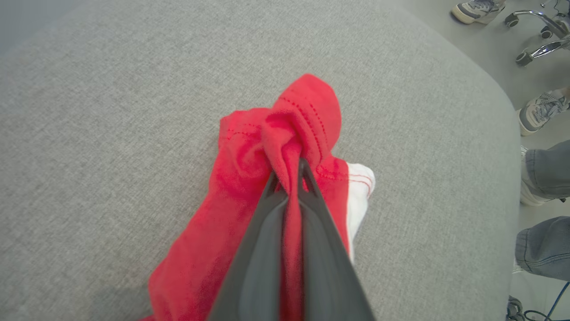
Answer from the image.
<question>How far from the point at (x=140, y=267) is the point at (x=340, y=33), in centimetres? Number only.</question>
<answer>26</answer>
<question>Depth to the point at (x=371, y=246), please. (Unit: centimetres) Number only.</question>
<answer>15</answer>
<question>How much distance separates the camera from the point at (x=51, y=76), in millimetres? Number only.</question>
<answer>148</answer>
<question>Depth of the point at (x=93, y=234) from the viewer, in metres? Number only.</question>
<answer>0.11</answer>
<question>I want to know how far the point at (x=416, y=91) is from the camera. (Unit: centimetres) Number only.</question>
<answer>22</answer>
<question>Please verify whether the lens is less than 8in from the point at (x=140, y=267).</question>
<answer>Yes</answer>
